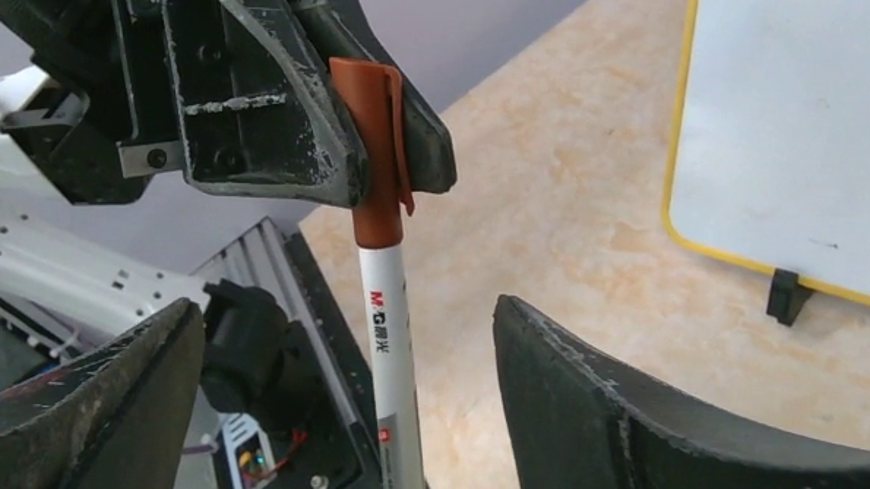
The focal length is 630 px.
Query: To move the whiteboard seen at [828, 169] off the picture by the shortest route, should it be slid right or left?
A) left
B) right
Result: B
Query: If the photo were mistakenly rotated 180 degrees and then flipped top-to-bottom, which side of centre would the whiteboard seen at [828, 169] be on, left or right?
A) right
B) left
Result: B
